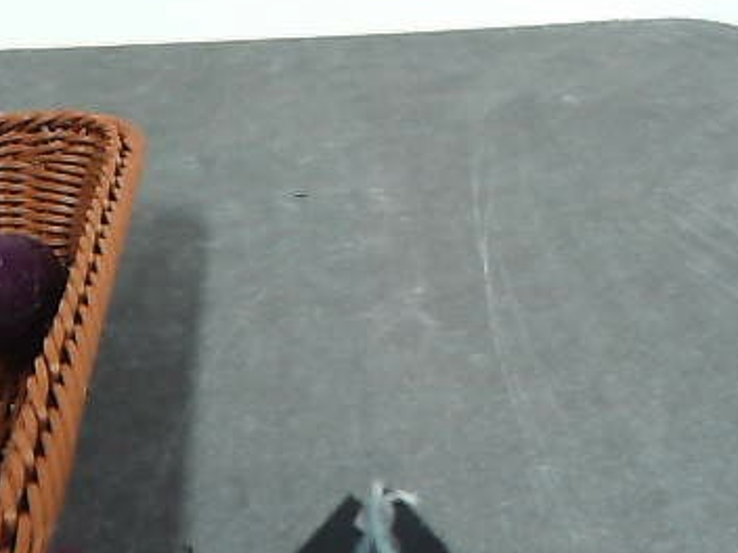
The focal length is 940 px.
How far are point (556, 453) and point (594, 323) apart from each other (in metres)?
0.085

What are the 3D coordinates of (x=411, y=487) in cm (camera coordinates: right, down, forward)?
(1.4, 6.9, 30.4)

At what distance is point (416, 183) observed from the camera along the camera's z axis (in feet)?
1.657

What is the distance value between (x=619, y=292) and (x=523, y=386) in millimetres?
85

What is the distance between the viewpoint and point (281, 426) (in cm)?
33.0

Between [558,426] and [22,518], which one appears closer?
[22,518]

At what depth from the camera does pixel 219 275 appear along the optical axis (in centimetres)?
42.0

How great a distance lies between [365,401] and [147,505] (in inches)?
3.44

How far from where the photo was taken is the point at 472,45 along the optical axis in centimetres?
71.7

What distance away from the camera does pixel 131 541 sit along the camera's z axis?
0.927ft

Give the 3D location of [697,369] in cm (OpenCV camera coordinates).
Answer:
(12.6, 3.6, 35.9)

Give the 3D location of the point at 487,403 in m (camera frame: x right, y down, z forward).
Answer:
(0.043, 0.046, 0.341)

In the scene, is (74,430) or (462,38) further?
(462,38)

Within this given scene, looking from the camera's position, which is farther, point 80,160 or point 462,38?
point 462,38

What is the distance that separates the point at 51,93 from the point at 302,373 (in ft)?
1.156

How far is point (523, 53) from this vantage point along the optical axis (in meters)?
0.697

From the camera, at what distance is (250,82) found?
0.642 metres

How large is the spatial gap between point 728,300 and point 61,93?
431mm

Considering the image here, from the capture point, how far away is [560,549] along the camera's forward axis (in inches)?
11.01

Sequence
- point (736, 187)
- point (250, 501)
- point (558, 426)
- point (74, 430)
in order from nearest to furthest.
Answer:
point (74, 430)
point (250, 501)
point (558, 426)
point (736, 187)

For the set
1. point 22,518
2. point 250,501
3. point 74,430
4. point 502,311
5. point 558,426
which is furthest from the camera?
point 502,311

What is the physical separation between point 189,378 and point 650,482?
0.557ft

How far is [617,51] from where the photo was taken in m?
0.705
